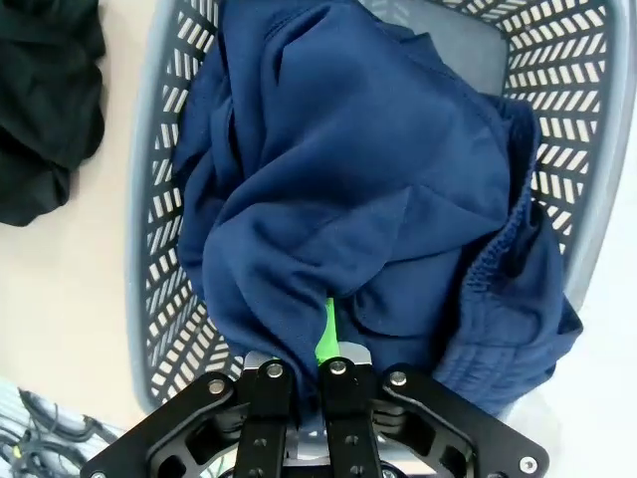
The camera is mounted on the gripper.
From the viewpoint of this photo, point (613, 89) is 5.1 inches away.
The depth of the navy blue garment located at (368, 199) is 5.4 inches.
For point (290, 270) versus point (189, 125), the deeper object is point (189, 125).
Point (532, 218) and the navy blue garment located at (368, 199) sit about 4.1 inches from each other.
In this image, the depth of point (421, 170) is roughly 5.3 inches.
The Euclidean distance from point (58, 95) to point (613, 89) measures 13.6 inches.
